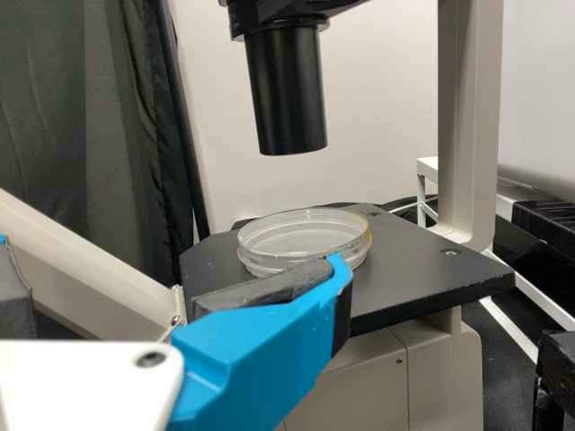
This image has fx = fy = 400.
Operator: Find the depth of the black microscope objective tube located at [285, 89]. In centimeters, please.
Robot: It's 22.6 cm away.
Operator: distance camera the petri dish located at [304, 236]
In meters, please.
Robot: It's roughly 0.273 m from the lens.
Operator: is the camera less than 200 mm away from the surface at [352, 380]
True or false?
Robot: False
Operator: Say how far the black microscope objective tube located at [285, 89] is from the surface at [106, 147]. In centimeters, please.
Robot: They're about 62.3 cm apart.
